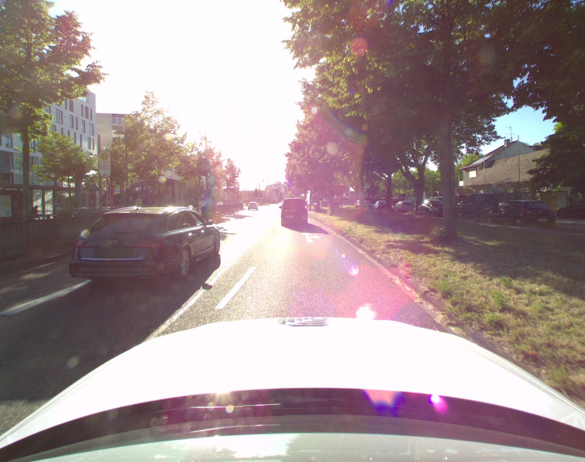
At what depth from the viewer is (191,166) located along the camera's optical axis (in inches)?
1053

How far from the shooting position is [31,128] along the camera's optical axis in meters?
8.55

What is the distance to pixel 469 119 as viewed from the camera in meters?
12.1

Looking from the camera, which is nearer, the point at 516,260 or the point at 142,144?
the point at 516,260

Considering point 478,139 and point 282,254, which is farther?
point 478,139

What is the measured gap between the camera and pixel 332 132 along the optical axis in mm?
16700

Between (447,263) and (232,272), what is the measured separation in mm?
4735

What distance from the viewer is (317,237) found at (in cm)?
1404

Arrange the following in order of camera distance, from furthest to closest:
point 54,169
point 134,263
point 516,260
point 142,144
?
point 54,169, point 142,144, point 516,260, point 134,263

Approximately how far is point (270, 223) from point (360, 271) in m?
16.6

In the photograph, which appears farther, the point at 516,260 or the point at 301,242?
the point at 301,242

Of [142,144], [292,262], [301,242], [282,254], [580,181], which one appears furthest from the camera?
[580,181]

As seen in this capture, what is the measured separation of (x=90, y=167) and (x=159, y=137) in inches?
608

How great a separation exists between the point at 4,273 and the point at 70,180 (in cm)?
2626

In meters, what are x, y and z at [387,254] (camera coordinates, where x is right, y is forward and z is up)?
(2.57, 8.44, -0.60)

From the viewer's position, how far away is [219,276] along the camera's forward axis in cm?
676

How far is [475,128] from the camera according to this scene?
22239mm

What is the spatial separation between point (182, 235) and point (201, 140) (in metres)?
23.4

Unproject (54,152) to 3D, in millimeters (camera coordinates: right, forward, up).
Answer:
(-20145, 26226, 6625)

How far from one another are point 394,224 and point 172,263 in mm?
13785

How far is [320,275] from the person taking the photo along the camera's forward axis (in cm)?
697

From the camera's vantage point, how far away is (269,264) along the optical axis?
810 centimetres

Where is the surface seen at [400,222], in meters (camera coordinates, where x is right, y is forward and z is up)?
(6.31, 18.02, 0.53)
